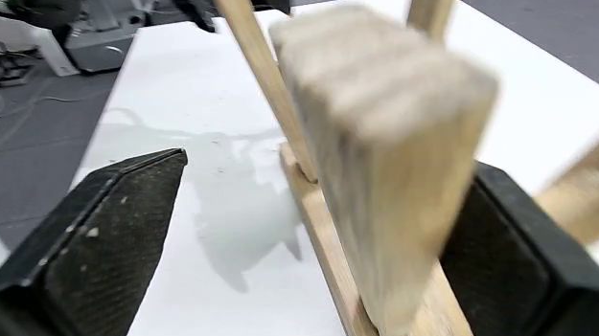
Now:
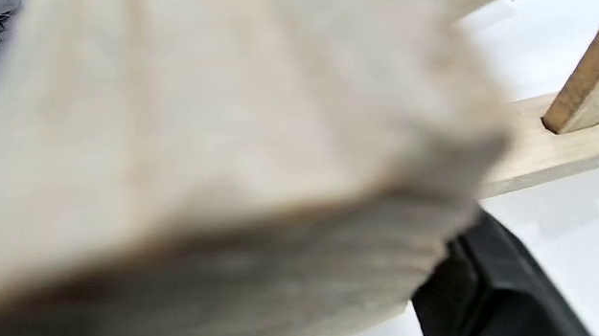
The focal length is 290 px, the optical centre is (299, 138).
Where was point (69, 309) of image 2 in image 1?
on the gripper
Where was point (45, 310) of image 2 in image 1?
on the gripper
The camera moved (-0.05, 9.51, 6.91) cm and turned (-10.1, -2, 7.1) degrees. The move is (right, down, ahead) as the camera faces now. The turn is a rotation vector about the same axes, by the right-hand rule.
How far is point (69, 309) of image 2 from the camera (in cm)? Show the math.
Match in image 1: it moves with the camera, so can't triangulate
Depth by eye ≈ 4.3 cm
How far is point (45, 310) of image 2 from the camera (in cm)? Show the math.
Match in image 1: it moves with the camera, so can't triangulate
Depth by eye ≈ 4.2 cm
